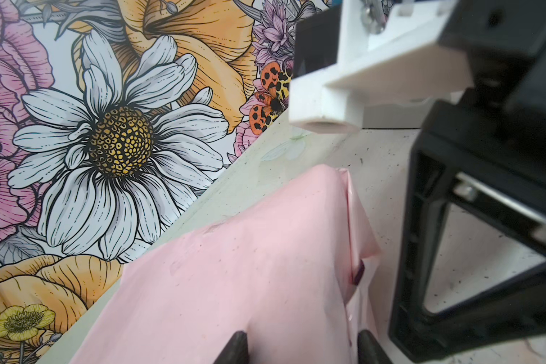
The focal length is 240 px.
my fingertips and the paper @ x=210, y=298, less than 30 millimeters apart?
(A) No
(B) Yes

(A) No

